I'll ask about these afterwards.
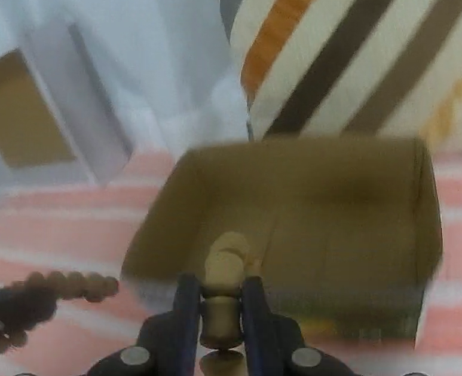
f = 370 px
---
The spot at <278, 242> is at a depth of 419mm.
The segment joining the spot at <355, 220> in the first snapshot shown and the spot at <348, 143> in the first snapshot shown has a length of 90mm.
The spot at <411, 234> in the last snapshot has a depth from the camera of 366mm.
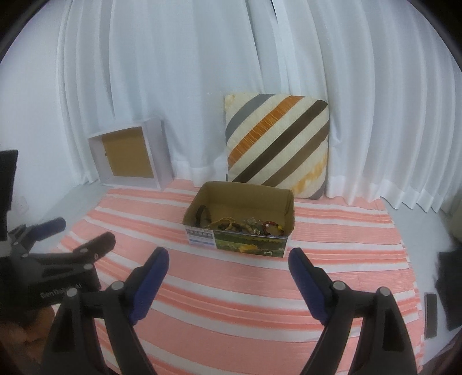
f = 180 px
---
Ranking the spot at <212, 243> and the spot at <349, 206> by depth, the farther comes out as the spot at <349, 206>.
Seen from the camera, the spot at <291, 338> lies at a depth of 260mm.
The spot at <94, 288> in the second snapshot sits 77mm from the camera.
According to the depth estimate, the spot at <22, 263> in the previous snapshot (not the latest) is 531mm from the camera.
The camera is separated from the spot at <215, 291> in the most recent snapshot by 371mm.
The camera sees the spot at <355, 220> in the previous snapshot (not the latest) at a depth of 408mm.
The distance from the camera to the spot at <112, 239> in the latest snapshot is 138mm.
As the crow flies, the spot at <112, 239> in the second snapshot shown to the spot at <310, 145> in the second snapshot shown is 610mm.
